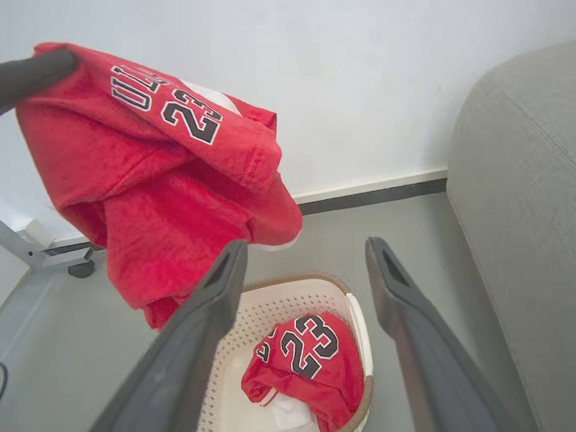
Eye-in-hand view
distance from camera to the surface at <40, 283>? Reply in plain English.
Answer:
Estimated at 35.7 in.
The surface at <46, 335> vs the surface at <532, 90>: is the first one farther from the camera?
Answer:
Yes.
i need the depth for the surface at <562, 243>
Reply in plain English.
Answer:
8.9 in or so.
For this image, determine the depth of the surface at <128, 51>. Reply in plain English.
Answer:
The surface at <128, 51> sits about 21.9 in away.
